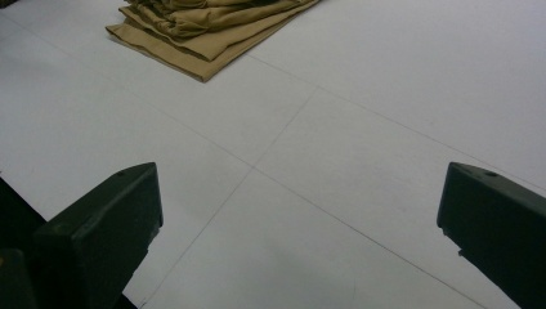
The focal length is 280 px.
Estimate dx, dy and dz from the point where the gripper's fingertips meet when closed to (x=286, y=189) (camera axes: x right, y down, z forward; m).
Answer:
(0.001, 0.018, 0.080)

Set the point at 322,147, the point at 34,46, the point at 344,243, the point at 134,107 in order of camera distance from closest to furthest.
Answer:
the point at 344,243 < the point at 322,147 < the point at 134,107 < the point at 34,46

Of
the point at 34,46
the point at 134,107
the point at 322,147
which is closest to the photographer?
the point at 322,147

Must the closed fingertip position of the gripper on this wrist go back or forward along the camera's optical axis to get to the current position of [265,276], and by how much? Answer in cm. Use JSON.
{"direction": "forward", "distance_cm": 5.2}

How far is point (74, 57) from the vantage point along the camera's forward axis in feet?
0.88

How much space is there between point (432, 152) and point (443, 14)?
0.577 feet

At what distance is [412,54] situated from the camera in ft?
0.84

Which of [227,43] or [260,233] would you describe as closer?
[260,233]

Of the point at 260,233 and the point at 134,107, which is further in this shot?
the point at 134,107

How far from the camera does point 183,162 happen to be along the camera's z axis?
0.675 feet

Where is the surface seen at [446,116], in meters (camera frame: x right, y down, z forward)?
(0.138, -0.030, 0.220)

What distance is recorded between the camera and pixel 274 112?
0.745ft

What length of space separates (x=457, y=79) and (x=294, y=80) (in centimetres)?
14.2

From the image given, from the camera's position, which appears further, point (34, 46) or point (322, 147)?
point (34, 46)

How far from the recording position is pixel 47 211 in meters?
0.19

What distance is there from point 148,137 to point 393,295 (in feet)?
0.65

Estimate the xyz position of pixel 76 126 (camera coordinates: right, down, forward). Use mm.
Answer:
(-159, -22, 226)

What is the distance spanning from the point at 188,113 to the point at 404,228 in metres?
0.18

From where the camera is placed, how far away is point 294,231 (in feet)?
0.58

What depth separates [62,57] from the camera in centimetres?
27.0

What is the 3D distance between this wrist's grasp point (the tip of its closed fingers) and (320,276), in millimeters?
85

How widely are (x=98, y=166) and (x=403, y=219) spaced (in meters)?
0.22

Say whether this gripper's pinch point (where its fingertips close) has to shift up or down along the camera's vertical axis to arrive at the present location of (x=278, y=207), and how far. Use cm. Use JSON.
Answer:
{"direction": "down", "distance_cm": 2.9}

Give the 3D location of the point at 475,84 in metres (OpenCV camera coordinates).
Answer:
(0.173, -0.060, 0.237)

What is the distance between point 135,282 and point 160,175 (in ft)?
0.23

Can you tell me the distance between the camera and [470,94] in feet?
0.76

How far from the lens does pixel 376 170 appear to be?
198 mm
